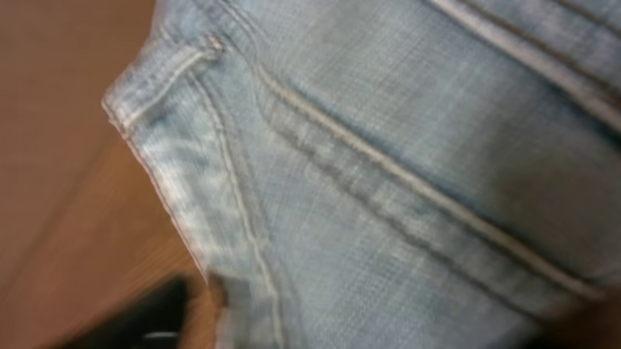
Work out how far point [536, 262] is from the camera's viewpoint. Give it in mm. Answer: Point [536, 262] sits about 81mm away.
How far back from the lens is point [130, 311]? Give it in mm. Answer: Approximately 68mm.
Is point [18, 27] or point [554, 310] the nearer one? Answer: Point [554, 310] is in front.
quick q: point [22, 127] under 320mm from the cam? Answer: Yes.
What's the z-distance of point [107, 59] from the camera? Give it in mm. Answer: Point [107, 59] sits about 220mm away.
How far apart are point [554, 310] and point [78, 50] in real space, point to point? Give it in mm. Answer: Approximately 277mm.
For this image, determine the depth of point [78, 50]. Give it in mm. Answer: 207mm or so.
